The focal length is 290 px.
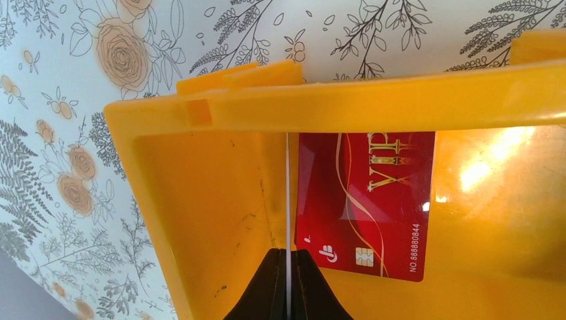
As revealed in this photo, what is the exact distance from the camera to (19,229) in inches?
12.38

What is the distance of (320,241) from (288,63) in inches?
3.50

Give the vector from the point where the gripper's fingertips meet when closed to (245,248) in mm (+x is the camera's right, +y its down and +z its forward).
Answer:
(-21, 10, 47)

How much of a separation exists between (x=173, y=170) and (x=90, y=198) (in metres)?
0.20

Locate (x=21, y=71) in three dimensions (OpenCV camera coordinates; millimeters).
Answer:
(-194, -65, 211)

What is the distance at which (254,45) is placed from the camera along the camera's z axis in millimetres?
141

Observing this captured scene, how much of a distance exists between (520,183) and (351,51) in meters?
0.09

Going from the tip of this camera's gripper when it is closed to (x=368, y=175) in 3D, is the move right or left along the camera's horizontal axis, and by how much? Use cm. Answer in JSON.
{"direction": "right", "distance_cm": 3.5}

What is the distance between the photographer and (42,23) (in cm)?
18.5

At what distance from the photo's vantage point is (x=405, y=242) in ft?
0.43

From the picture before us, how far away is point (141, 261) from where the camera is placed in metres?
0.25

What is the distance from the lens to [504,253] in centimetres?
13.3

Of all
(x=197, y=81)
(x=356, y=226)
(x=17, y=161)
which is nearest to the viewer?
(x=197, y=81)

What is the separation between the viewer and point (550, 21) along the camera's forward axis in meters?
0.10

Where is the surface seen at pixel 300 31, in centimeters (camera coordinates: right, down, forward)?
(0.7, -5.8, 13.1)

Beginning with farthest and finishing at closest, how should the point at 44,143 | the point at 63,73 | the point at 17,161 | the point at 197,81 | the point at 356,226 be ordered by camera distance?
the point at 17,161, the point at 44,143, the point at 63,73, the point at 356,226, the point at 197,81

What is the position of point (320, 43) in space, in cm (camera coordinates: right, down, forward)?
(1.6, -5.2, 13.0)

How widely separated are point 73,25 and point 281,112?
18.5 cm

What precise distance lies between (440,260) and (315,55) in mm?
119

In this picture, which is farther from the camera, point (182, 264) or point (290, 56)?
point (290, 56)

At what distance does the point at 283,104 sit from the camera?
64 mm

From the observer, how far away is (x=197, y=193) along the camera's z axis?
0.353ft

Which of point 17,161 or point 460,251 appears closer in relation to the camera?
point 460,251

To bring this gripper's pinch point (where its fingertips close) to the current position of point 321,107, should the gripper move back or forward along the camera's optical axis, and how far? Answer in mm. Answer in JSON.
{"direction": "back", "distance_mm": 33}

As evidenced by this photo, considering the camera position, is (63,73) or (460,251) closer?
(460,251)

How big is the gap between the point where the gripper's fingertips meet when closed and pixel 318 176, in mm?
50

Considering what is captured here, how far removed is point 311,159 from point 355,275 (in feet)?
0.23
